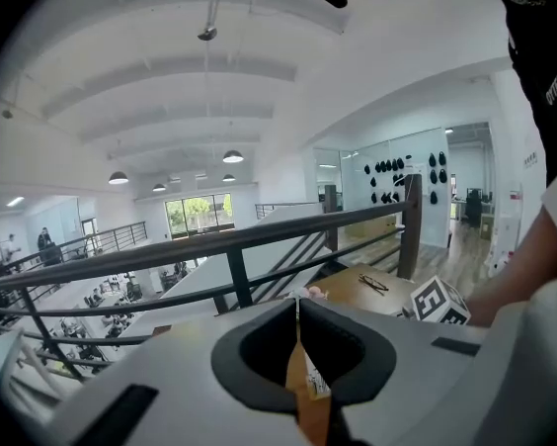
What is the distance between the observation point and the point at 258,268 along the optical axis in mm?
2170

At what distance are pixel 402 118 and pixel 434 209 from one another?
1.886m

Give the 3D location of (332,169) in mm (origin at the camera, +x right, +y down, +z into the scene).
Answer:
(1543, -1572, 4043)

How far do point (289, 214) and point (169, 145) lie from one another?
185.22 inches

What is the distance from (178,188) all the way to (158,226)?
1977 millimetres

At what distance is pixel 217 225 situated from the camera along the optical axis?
6.269 m

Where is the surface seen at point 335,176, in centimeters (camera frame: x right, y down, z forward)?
(165.1, -138.4, 410.0)

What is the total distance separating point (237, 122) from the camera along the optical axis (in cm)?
395.5

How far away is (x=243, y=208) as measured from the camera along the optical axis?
622.6 centimetres

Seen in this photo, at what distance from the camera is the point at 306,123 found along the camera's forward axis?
8.091 ft

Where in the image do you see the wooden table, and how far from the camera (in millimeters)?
(348,288), 549 millimeters

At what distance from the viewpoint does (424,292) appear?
0.163m

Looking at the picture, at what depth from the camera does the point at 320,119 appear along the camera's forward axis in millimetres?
2100

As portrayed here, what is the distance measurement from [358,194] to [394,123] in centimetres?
211.1

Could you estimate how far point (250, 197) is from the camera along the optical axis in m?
6.220

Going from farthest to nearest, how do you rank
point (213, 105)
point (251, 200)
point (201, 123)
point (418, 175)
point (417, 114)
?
point (251, 200) → point (201, 123) → point (213, 105) → point (417, 114) → point (418, 175)

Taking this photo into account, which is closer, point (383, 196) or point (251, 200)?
point (383, 196)

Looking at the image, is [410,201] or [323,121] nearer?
[410,201]
